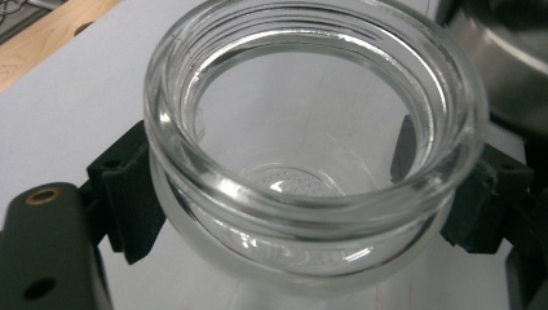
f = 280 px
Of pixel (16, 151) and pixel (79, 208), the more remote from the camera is pixel (16, 151).
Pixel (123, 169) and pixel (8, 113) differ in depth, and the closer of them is pixel (123, 169).
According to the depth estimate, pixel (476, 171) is 7.4 centimetres from the camera.
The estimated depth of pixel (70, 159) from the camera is 24.4 centimetres.
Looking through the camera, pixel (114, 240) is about 7.7 centimetres away.
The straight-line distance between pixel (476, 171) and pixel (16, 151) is 33.1 centimetres.
